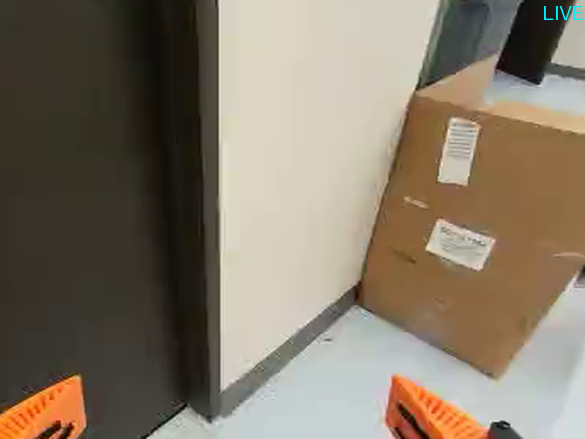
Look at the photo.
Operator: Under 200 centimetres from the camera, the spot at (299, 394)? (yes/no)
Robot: Yes.
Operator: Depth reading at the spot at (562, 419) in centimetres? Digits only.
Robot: 114.5
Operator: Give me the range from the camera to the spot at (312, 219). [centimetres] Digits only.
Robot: 103.9
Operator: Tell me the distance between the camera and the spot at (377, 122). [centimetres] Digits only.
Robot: 111.8
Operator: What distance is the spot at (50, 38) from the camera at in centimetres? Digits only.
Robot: 50.3
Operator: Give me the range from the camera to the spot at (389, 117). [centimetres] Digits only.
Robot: 115.8
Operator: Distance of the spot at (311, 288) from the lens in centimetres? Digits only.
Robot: 116.1
